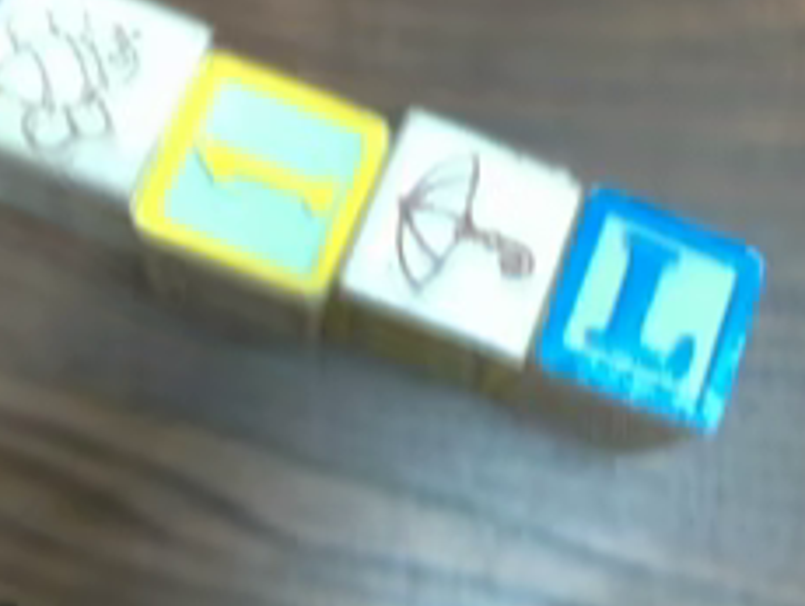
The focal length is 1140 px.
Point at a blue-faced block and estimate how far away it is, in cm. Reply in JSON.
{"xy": [649, 313], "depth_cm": 16.9}
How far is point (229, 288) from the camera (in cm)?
17.2
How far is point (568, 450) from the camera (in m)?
0.192
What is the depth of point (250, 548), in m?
0.176
